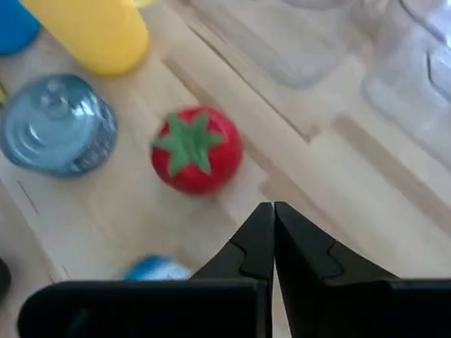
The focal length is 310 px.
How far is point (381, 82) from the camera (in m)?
0.267
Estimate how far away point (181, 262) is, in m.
0.237
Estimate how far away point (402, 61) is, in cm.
27.1
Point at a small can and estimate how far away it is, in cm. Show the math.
Position in the image: (57, 132)
Edge pixels: (3, 113), (115, 135)
Size in the image = √((115 − 3)² + (135 − 113)²) = 114 px
Real size ≈ 9.0 cm
Depth = focal length × real size / size in the image = 310 × 9.0 / 114 = 24.5 cm
